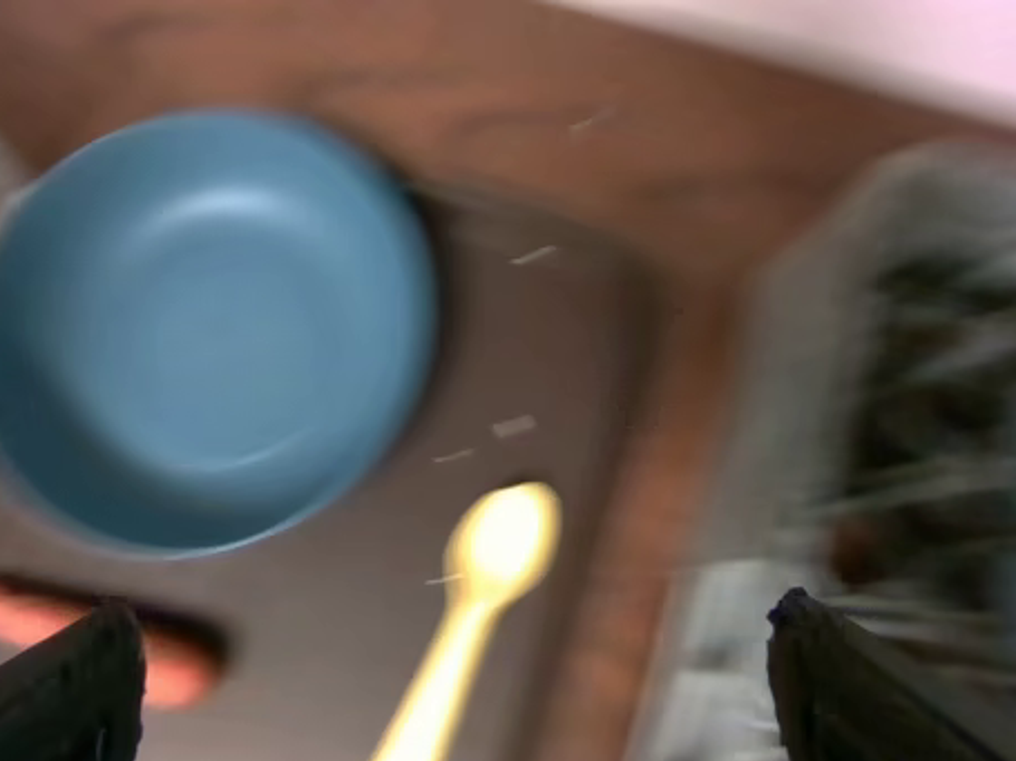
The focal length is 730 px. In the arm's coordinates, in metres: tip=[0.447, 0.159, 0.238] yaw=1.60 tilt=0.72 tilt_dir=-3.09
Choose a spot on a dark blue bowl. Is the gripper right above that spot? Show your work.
Dark blue bowl: pixel (197, 360)
Where the gripper would land: (453, 629)
Gap right in the picture ≈ -0.126 m
Gap up in the picture ≈ 0.126 m
Picture right, in the arm's axes = (cos(yaw), sin(yaw)) = (cos(1.60), sin(1.60)) = (-0.029, 1.000)
Picture up, in the arm's axes = (-sin(yaw), cos(yaw)) = (-1.000, -0.029)
Move = gap right × picture right + gap up × picture up = -0.126 × (-0.029, 1.000) + 0.126 × (-1.000, -0.029) = (-0.122, -0.130) m
Target = tip + move = (0.447, 0.159) + (-0.122, -0.130) = (0.325, 0.029) m
Length of the move = √((-0.122)² + (-0.130)²) = 0.178 m
Lined up (within 0.02 m)? 0.178 ≥ 0.02, so no
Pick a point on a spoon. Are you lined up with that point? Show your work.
Spoon: pixel (501, 547)
Where the gripper would land: (453, 629)
Gap right in the picture ≈ 0.021 m
Gap up in the picture ≈ 0.035 m
Picture right, in the arm's axes = (cos(yaw), sin(yaw)) = (cos(1.60), sin(1.60)) = (-0.029, 1.000)
Picture up, in the arm's axes = (-sin(yaw), cos(yaw)) = (-1.000, -0.029)
Move = gap right × picture right + gap up × picture up = 0.021 × (-0.029, 1.000) + 0.035 × (-1.000, -0.029) = (-0.036, 0.020) m
Target = tip + move = (0.447, 0.159) + (-0.036, 0.020) = (0.411, 0.179) m
Length of the move = √((-0.036)² + 0.020²) = 0.041 m
Lined up (within 0.02 m)? 0.041 ≥ 0.02, so no
